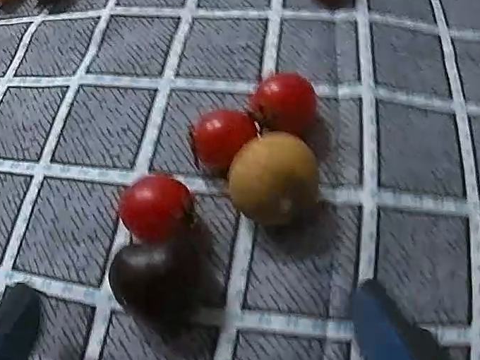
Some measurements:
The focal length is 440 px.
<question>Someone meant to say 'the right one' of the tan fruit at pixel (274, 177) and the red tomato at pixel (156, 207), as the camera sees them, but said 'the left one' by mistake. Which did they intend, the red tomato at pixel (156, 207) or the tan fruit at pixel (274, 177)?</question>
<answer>The tan fruit</answer>
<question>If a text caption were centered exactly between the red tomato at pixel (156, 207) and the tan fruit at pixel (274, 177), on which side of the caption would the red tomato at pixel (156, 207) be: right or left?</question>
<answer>Left</answer>
